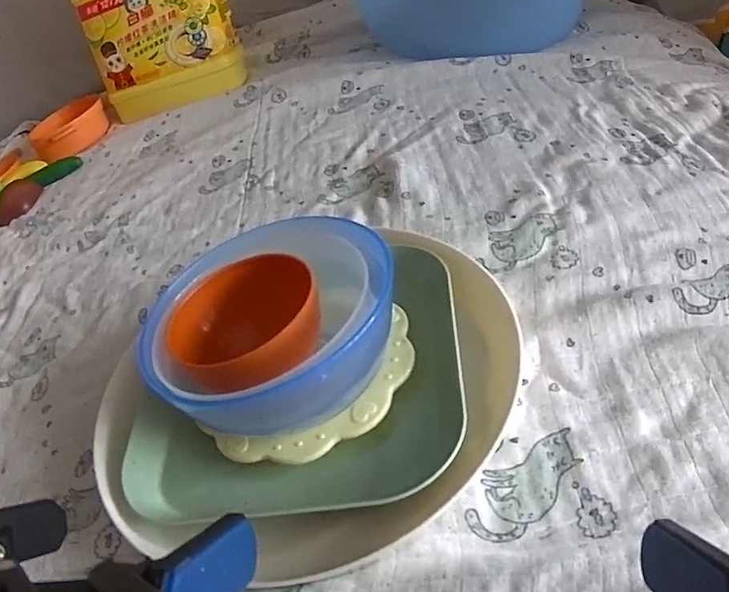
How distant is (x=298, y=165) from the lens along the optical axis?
0.42m

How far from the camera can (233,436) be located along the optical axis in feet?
0.73

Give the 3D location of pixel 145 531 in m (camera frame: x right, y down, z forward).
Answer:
(-0.085, 0.085, 0.203)

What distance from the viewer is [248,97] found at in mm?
525

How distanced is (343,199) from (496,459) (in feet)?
0.69

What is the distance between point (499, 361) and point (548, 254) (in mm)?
91

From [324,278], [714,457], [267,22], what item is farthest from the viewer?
[267,22]

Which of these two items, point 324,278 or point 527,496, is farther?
point 324,278

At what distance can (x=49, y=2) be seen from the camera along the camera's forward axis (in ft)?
2.10

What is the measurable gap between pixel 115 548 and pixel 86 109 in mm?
552

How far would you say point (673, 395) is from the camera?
0.692 ft

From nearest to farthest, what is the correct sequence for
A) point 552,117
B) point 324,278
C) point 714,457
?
point 714,457
point 324,278
point 552,117

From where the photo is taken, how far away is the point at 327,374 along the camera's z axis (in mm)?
196

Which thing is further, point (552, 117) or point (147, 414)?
point (552, 117)

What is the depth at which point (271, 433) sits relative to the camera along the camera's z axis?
0.21 metres

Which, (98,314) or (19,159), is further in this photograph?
(19,159)

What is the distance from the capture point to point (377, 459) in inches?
8.23

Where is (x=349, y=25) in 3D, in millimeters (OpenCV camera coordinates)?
(-24, -293, 602)

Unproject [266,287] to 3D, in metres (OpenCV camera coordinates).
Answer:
(-0.043, -0.004, 0.259)

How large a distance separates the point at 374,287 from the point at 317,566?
99mm

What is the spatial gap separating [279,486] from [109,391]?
10.6cm

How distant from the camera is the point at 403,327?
0.828ft

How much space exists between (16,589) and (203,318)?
0.19 m
